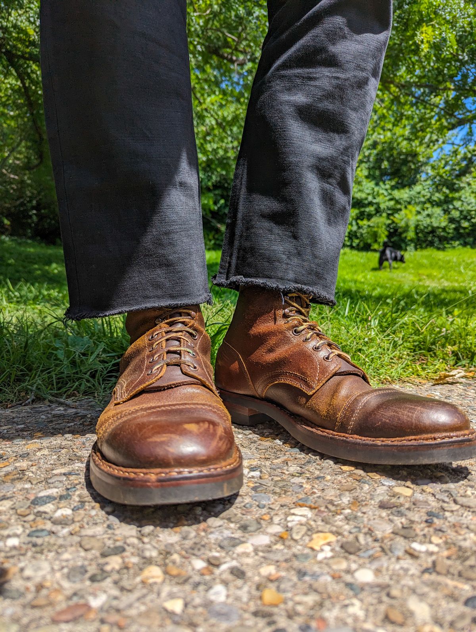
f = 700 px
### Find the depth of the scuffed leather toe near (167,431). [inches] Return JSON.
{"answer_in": 21.2}

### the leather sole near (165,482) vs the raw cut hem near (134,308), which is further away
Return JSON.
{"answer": "raw cut hem"}

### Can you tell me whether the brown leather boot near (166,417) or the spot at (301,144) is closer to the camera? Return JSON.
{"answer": "brown leather boot near (166,417)"}

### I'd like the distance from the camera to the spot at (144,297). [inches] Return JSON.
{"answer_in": 25.9}

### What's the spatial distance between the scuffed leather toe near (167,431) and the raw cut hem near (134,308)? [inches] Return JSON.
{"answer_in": 6.2}

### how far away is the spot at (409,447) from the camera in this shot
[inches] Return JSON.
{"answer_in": 22.9}

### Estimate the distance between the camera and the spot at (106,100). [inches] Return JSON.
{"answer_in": 24.6}

